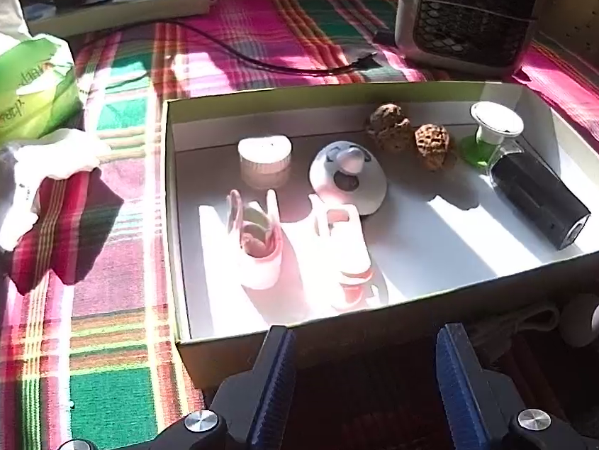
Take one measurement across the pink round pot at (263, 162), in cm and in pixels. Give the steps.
Physical size ≈ 2.6 cm
Edges: (240, 165), (291, 161)
Size in the image = √((291 - 240)² + (165 - 161)²) = 51 px
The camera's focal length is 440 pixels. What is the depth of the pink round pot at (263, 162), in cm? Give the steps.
Depth = focal length · physical size / size in the image = 440 · 2.6 / 51 = 22.4 cm
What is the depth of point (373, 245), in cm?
21.0
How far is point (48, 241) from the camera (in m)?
0.179
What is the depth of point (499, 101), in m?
0.294
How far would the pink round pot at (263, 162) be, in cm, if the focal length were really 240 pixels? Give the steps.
Depth = focal length · physical size / size in the image = 240 · 2.6 / 51 = 12.2 cm
